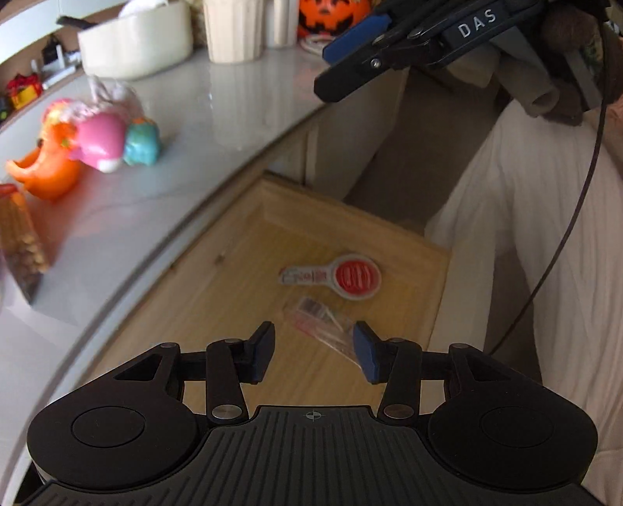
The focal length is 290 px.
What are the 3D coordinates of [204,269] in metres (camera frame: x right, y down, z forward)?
(-0.111, 0.012, 0.289)

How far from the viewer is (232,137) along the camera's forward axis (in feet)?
0.68

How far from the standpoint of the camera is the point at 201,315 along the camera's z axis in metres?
0.28

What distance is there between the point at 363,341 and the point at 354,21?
19.36 inches

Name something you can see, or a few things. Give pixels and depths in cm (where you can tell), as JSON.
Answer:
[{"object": "open wooden drawer", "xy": [249, 280], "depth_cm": 31.2}, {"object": "small clear packet", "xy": [322, 320]}]

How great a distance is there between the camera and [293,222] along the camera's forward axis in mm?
352

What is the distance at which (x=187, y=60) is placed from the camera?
332 mm

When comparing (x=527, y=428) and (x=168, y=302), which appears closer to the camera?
(x=527, y=428)

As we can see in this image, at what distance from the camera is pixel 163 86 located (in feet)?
0.91

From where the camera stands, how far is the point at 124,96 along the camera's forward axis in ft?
0.58

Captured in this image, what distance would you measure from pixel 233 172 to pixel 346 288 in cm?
17.7

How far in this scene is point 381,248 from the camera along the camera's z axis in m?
0.32

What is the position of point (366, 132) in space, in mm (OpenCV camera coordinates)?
(90, -209, 453)

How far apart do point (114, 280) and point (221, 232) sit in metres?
0.17

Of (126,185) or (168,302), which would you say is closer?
(126,185)

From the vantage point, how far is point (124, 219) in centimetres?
15.2

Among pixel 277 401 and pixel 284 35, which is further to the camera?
pixel 284 35

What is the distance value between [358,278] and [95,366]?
0.26 metres
